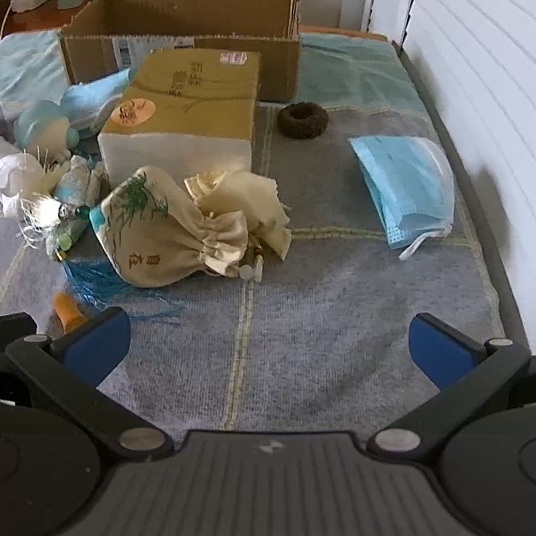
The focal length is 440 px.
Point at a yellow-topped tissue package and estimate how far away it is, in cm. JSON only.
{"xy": [185, 111], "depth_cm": 26.4}
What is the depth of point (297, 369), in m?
0.209
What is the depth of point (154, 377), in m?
0.202
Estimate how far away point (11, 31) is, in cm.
70.2
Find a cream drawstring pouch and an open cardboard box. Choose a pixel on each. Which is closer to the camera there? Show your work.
Cream drawstring pouch: at (164, 234), depth ≈ 23.3 cm
Open cardboard box: at (182, 42), depth ≈ 35.0 cm
Comparison: 23.3 < 35.0
Closer: cream drawstring pouch
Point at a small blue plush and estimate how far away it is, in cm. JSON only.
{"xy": [45, 129], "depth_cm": 29.2}
